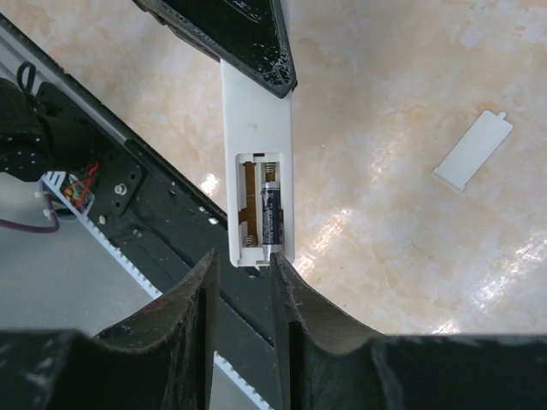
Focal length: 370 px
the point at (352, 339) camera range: 6.8 cm
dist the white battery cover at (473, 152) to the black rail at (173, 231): 29.7 cm
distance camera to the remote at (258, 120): 18.6 cm
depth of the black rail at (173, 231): 40.5 cm
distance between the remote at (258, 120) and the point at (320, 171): 16.5 cm
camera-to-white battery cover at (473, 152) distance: 29.7 cm
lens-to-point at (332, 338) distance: 6.9 cm
